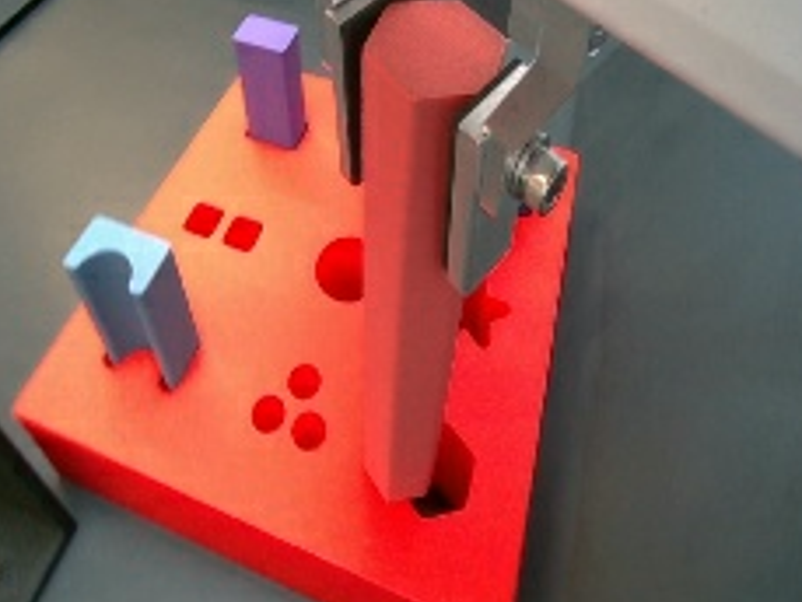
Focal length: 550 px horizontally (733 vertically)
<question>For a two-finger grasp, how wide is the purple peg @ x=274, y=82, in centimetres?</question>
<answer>approx. 3.3 cm</answer>
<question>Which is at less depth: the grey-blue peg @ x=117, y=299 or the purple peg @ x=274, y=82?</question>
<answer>the grey-blue peg</answer>
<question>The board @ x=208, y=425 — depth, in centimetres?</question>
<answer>approx. 24.4 cm</answer>
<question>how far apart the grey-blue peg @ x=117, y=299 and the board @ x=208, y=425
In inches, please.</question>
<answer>approx. 2.3 in</answer>
